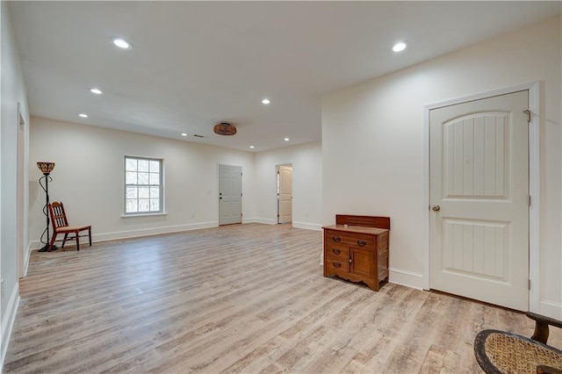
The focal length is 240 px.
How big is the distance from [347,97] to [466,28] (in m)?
1.43

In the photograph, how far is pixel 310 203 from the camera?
7.20 meters

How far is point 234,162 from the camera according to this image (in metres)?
8.25

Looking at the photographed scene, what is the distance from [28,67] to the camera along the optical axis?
2834 mm

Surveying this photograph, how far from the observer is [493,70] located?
7.70ft

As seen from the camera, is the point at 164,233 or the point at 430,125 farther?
the point at 164,233

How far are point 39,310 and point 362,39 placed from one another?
400cm

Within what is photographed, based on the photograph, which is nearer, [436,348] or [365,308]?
[436,348]

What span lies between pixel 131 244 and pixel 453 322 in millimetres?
5570

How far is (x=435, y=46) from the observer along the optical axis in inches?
96.3

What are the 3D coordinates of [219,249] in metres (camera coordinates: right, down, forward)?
(-1.19, 1.21, 4.66)

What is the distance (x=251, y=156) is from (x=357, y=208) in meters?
6.09

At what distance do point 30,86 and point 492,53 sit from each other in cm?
563

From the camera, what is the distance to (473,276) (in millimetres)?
2441

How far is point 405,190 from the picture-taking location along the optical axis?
113 inches

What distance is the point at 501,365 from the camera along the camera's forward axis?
1027 millimetres

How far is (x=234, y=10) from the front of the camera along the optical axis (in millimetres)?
1957

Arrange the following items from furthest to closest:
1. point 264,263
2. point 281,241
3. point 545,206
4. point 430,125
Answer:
point 281,241, point 264,263, point 430,125, point 545,206

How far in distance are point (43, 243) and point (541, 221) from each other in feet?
24.5

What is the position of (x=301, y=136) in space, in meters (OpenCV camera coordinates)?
(0.54, -1.33, 6.36)

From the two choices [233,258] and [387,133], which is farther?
[233,258]

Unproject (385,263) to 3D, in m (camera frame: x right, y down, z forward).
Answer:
(1.27, 0.93, 2.92)

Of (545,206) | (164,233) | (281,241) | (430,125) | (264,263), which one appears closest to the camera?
(545,206)
